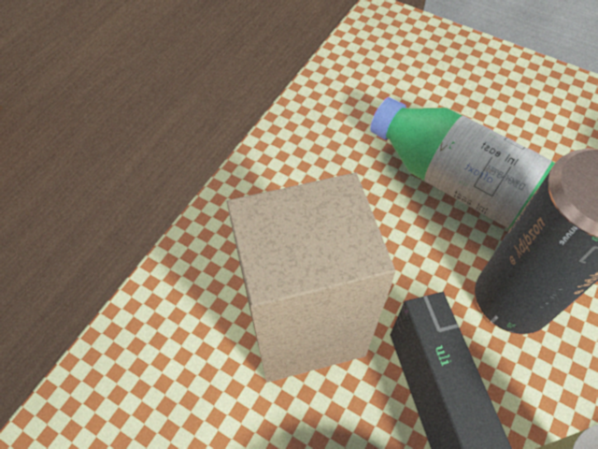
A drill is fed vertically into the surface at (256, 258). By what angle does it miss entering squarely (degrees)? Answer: 0
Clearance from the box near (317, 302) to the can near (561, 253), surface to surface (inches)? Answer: 3.3
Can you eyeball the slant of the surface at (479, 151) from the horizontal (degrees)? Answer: 19
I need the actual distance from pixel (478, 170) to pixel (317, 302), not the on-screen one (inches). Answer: 7.1
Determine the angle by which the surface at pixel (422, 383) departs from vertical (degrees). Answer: 0
